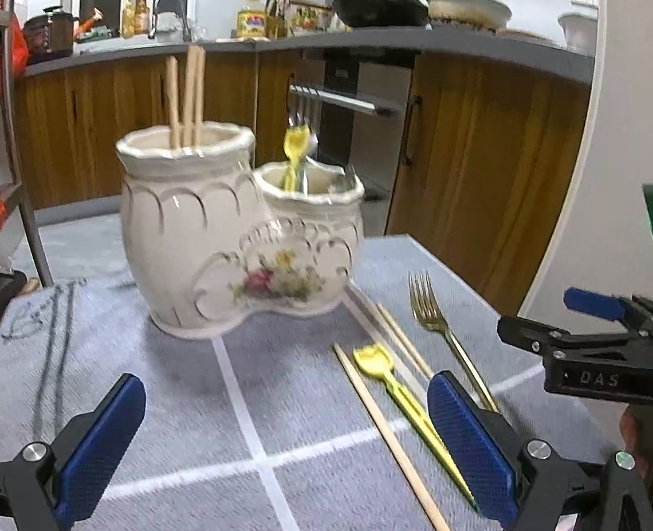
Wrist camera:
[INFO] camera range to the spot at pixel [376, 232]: 863 millimeters
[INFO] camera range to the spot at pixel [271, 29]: 1630 millimeters
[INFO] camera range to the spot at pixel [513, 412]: 209 millimeters
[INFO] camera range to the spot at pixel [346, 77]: 846 millimeters
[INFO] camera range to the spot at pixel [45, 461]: 50 millimeters
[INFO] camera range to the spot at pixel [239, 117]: 1540 millimeters
